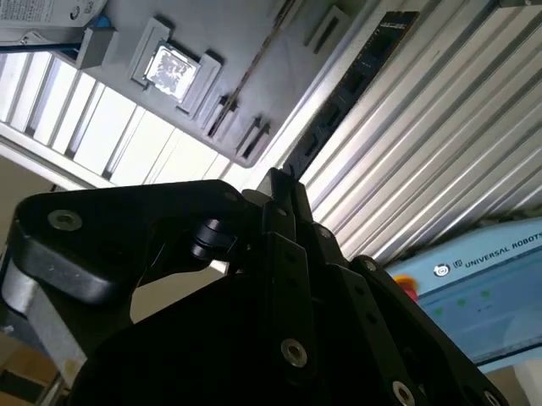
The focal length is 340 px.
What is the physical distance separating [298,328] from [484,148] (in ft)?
1.107

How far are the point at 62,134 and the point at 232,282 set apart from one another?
0.317 meters

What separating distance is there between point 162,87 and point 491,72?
0.287 meters

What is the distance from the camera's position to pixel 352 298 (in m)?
0.084

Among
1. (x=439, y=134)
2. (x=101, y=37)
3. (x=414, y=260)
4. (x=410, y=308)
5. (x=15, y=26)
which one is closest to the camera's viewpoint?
(x=410, y=308)

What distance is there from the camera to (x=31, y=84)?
300 millimetres

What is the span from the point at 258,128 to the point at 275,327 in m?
0.255

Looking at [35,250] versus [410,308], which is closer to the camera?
[35,250]

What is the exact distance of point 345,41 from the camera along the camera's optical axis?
281mm

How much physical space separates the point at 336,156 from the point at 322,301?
25.4 cm

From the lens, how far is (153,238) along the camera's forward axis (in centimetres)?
8.5

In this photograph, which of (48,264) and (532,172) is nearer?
(48,264)

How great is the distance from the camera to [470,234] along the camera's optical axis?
1.117ft

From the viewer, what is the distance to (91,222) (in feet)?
0.244

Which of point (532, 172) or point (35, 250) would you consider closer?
point (35, 250)

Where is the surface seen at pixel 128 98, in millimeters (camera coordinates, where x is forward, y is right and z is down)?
(299, -128, -94)

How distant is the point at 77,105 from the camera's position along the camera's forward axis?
0.309 metres

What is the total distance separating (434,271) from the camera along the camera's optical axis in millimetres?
355

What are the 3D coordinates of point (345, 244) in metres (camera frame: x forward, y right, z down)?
(0.379, 0.085, 0.047)

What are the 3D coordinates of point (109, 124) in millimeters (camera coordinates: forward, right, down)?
(317, -153, -74)

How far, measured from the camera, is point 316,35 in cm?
26.4

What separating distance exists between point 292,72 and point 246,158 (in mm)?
84

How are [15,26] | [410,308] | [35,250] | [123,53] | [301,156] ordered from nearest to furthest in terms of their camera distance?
[35,250] → [410,308] → [301,156] → [15,26] → [123,53]
